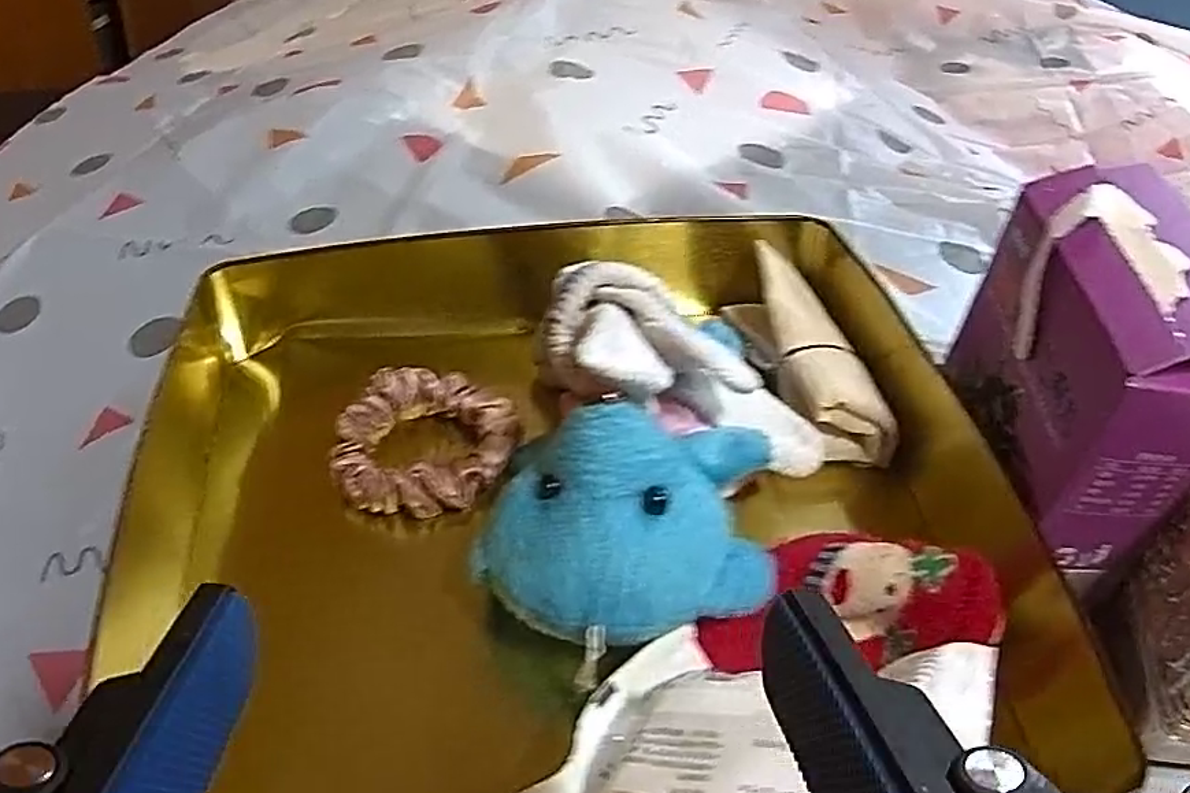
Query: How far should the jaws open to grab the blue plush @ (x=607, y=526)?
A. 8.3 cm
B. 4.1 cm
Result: A
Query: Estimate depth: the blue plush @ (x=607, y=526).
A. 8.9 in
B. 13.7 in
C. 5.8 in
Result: A
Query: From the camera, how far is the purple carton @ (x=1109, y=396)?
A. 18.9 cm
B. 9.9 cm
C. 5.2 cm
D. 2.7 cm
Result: A
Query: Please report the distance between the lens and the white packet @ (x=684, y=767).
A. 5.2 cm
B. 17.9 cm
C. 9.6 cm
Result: B
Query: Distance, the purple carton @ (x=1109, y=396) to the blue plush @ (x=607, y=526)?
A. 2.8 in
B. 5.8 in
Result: B
